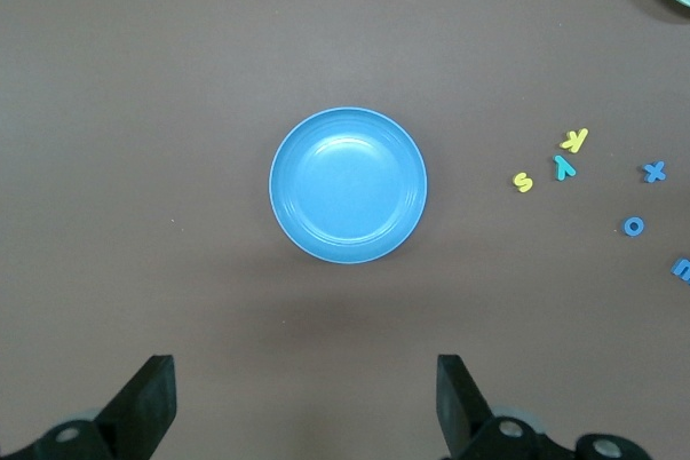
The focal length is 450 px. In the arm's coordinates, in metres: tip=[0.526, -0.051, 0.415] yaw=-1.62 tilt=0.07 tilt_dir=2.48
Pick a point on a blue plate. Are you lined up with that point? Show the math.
Blue plate: at (348, 169)
Going straight down, the gripper lands at: (340, 199)
Offset right in the image ~ 0.011 m
Offset up in the image ~ 0.039 m
Image right, in the arm's axes = (cos(yaw), sin(yaw)) = (cos(-1.62), sin(-1.62)) = (-0.049, -0.999)
Image up, in the arm's axes = (-sin(yaw), cos(yaw)) = (0.999, -0.049)
Move = offset right * image right + offset up * image up = 0.011 * (-0.049, -0.999) + 0.039 * (0.999, -0.049) = (0.038, -0.013) m
Goal = tip + move = (0.526, -0.051) + (0.038, -0.013) = (0.564, -0.064) m
Distance to move = sqrt(0.038**2 + (-0.013)**2) = 0.040 m
Lined up (within 0.02 m)? 0.040 >= 0.02, so no
